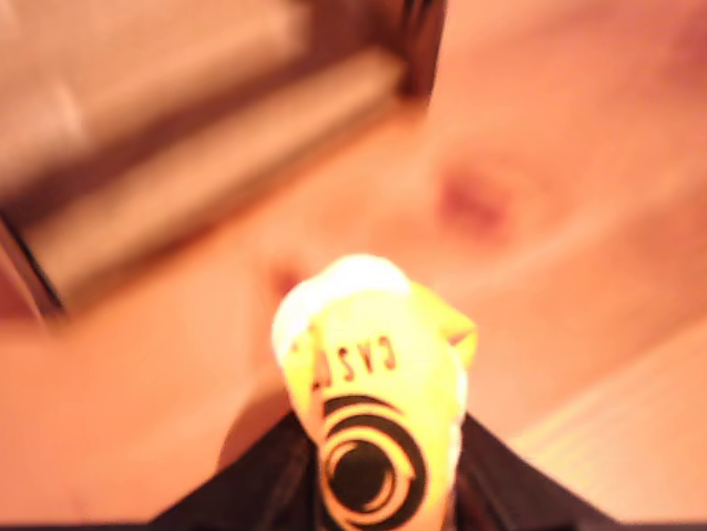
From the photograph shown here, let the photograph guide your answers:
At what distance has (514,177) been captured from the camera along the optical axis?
0.218 metres

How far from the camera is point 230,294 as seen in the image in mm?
189

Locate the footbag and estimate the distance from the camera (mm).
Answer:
[371, 447], 85 mm

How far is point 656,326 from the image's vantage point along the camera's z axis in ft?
0.614

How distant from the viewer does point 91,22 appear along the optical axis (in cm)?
19.4

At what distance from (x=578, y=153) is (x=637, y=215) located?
31 millimetres

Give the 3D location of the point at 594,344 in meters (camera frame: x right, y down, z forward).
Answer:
(0.071, 0.023, 0.183)

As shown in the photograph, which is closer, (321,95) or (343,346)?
(343,346)

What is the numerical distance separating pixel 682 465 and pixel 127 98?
19.0cm

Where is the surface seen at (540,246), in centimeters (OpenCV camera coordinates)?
(6.1, -0.6, 20.2)

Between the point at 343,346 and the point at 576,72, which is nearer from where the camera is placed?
the point at 343,346

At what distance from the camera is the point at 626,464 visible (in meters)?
0.165

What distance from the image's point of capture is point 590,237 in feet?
0.669

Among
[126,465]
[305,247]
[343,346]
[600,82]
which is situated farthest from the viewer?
[600,82]

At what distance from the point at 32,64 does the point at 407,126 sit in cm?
12.4

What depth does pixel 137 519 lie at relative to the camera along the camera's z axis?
154mm

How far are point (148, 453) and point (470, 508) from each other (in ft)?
0.345

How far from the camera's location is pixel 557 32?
0.859 ft
